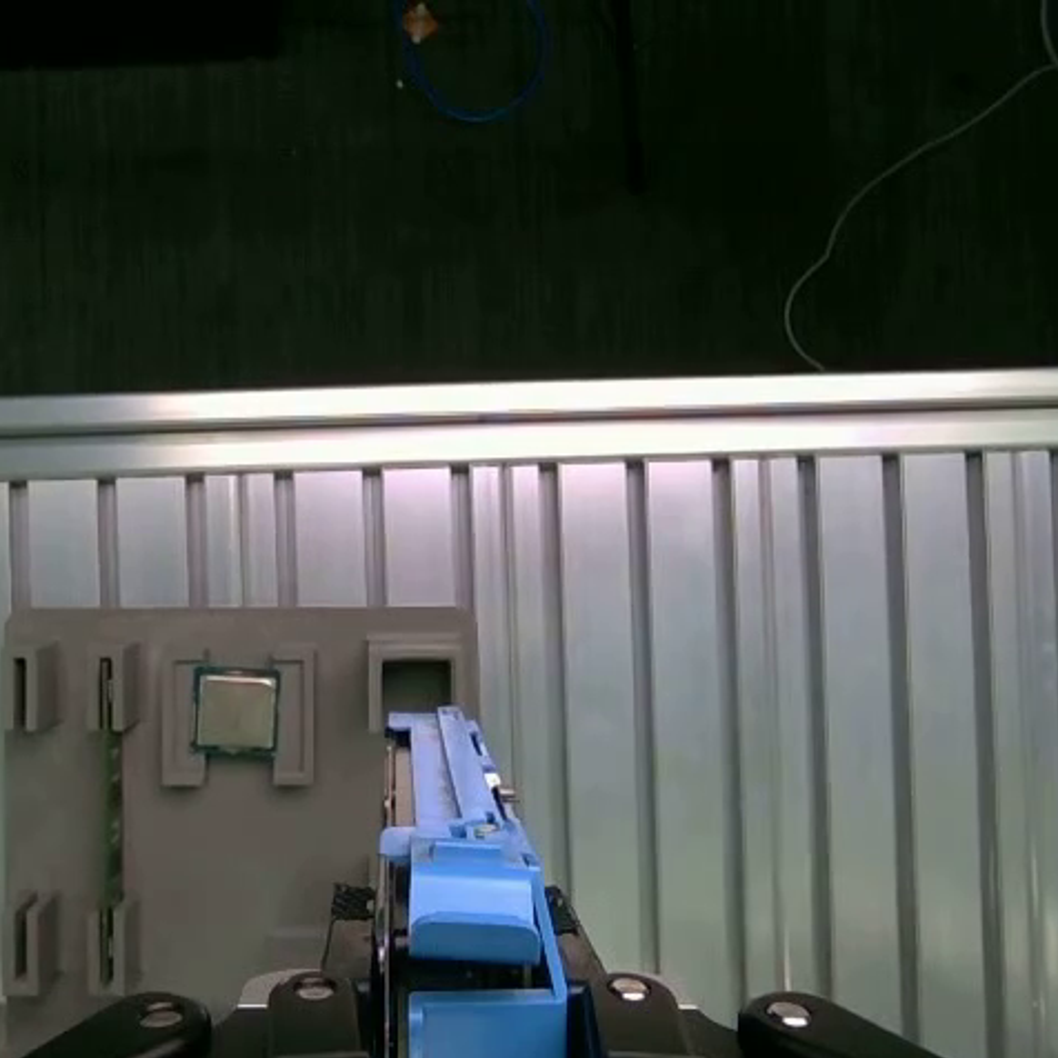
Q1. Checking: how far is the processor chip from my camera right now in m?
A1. about 0.372 m

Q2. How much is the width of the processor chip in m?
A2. about 0.034 m

